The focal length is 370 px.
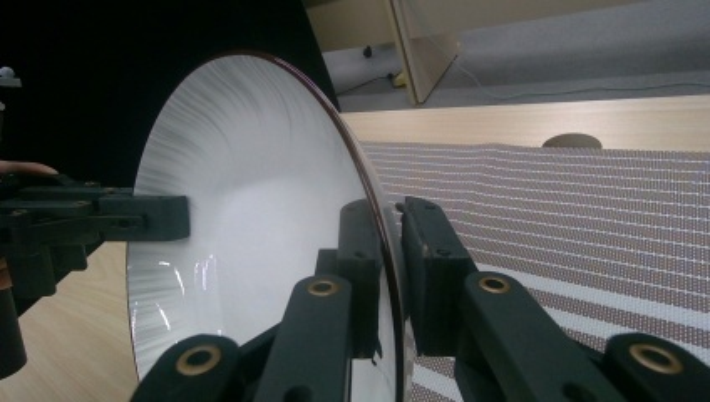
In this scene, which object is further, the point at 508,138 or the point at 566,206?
the point at 508,138

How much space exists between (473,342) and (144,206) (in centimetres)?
17.5

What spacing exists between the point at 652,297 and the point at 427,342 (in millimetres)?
228

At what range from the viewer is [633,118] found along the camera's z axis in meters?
0.350

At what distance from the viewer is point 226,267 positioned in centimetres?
18.6

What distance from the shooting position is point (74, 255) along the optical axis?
8.10 inches

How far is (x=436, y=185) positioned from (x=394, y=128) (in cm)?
14.0

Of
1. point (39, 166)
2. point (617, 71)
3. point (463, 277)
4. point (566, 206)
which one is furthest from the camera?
point (617, 71)

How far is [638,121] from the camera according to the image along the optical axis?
34.4 cm

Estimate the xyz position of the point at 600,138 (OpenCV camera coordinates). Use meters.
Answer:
(0.234, -0.060, 0.344)

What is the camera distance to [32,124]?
0.862 meters

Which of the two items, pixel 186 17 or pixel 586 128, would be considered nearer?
pixel 586 128

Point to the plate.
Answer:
[253,208]

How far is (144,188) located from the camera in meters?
0.193

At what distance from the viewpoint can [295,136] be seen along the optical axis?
0.138 meters

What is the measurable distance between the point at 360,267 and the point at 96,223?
17.1cm

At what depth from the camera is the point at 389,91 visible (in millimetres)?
2087

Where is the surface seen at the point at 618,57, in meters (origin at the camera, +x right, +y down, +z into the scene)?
(1.215, -0.658, 1.660)
